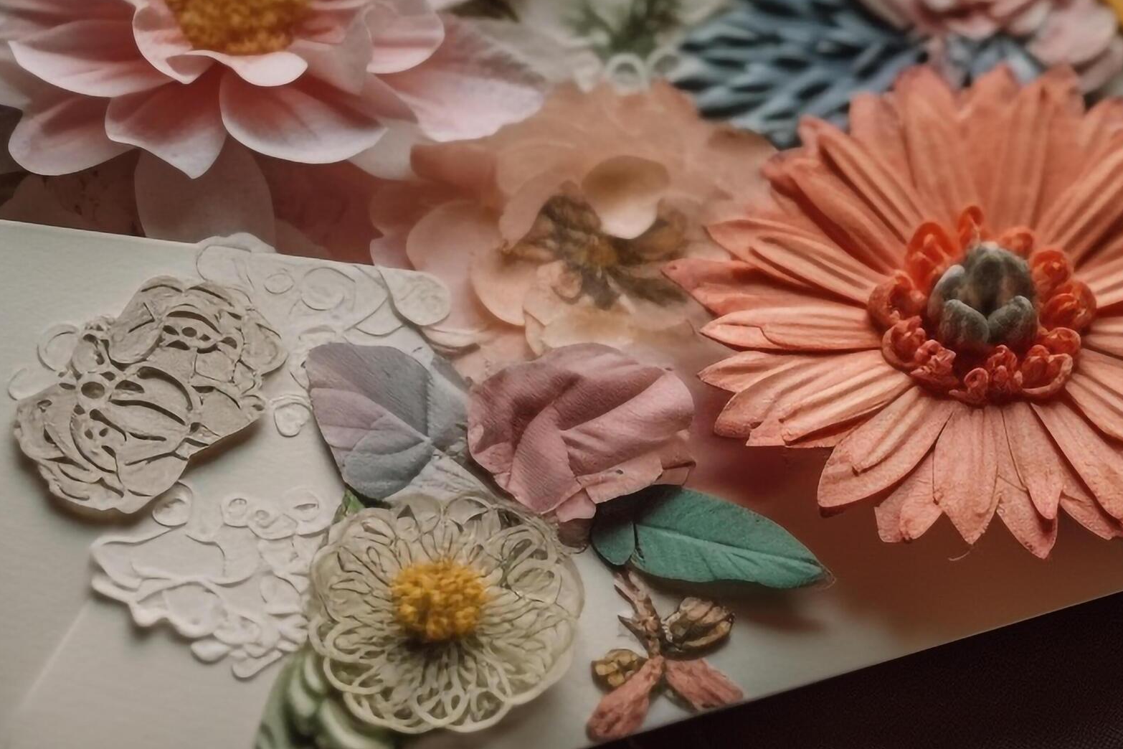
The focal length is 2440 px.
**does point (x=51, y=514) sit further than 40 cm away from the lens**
No

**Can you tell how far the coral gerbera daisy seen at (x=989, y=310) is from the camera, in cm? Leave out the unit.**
27.1

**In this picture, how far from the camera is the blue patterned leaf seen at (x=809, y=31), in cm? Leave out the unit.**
30.5

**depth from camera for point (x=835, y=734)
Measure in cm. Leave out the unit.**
27.3

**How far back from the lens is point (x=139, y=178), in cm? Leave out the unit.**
28.2

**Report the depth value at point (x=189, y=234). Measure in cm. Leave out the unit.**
28.1

